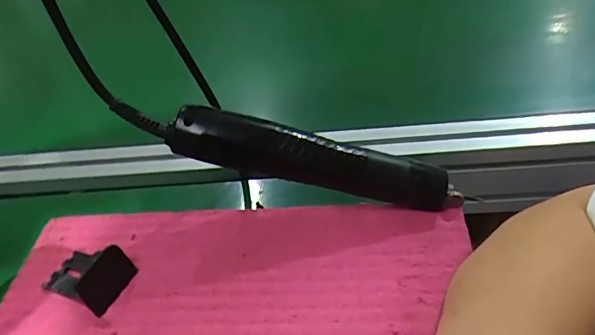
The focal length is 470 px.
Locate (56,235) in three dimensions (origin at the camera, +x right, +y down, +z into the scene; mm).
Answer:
(-184, 52, 360)

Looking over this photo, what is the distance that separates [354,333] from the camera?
0.279m

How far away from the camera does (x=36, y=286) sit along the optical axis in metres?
0.328

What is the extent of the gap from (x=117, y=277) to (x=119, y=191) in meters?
0.123

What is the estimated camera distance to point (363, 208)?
351 millimetres

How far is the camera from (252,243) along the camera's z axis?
0.337 m

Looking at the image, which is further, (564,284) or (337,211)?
(337,211)

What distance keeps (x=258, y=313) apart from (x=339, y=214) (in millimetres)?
97

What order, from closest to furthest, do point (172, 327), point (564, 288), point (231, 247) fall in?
point (564, 288)
point (172, 327)
point (231, 247)

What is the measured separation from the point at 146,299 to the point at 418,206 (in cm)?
19.8

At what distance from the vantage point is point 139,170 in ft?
1.376

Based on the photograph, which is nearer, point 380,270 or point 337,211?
point 380,270

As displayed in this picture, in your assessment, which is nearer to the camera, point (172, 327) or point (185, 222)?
point (172, 327)

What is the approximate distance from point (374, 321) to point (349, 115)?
362mm

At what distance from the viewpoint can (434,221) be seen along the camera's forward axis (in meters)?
0.335

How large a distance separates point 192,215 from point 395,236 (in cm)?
15.2

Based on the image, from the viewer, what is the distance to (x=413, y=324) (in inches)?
11.05

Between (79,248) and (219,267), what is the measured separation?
11.2 cm

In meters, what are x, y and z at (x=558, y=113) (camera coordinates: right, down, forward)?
(0.223, -0.046, 0.402)

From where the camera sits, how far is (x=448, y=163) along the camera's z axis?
1.328ft

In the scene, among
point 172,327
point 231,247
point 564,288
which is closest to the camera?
point 564,288

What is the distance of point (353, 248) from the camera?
32.3cm

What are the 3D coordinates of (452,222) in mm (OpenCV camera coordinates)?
(110, 39, 335)
